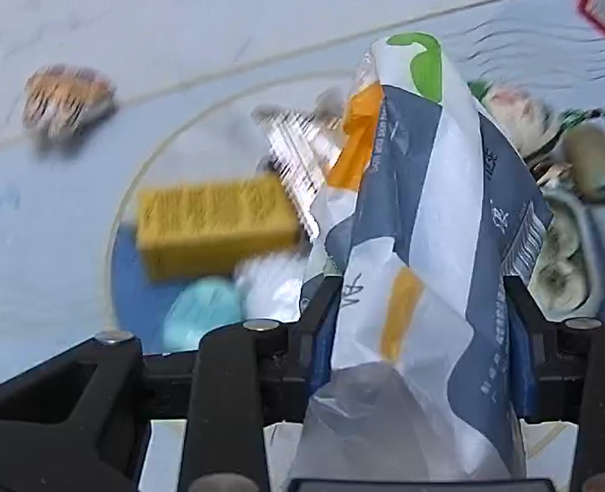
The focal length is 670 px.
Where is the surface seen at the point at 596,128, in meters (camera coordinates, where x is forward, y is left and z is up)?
(0.347, -0.164, 0.063)

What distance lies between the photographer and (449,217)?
0.124 m

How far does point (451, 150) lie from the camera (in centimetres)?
13.1

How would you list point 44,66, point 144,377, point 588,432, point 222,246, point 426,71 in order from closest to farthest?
point 588,432
point 144,377
point 426,71
point 222,246
point 44,66

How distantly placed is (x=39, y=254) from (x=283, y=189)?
130 mm

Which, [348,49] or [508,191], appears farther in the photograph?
[348,49]

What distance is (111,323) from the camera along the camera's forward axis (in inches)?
11.88

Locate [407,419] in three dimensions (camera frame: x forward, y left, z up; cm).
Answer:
(10.5, -1.6, -2.8)

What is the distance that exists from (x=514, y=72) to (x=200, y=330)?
260 mm

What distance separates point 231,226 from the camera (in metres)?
0.295

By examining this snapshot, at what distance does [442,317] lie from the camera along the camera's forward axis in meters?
0.112

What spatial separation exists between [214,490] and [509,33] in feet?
1.374

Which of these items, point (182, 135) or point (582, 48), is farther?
point (582, 48)

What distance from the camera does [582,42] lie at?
16.50 inches

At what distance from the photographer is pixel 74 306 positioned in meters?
0.306

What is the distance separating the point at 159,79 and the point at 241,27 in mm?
69

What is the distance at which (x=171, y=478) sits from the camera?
0.857 ft

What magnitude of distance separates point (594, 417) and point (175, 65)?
1.210ft

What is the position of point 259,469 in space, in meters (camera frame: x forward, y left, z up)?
(0.072, 0.005, -0.025)

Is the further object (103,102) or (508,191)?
(103,102)

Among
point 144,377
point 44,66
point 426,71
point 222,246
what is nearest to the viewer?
point 144,377

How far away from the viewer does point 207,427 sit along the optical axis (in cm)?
8.0

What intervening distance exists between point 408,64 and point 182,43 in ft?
0.986
